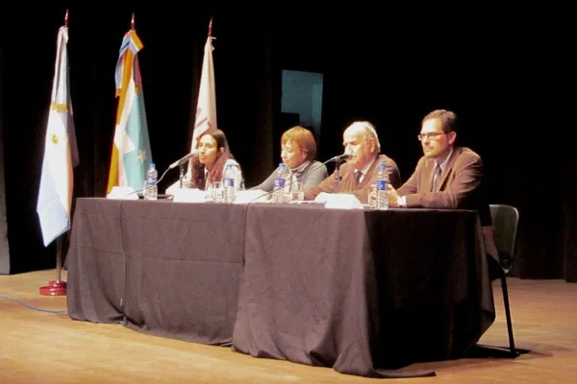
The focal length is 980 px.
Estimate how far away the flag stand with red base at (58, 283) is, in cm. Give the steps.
Endpoints: (58, 237), (57, 295)
Real size ≈ 37.5 cm
Size in pixels = √((58 - 57)² + (295 - 237)²) = 58 px
Depth = focal length × real size / size in pixels = 980 × 37.5 / 58 = 633.6 cm
